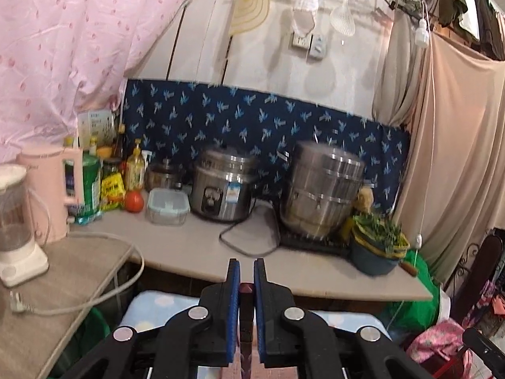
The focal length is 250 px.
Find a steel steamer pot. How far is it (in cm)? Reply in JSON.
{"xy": [324, 181], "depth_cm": 77.3}
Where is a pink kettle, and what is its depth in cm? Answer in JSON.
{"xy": [42, 161], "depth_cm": 43.4}
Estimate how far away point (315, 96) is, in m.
1.126
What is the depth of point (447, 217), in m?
1.013
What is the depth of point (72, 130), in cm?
76.0
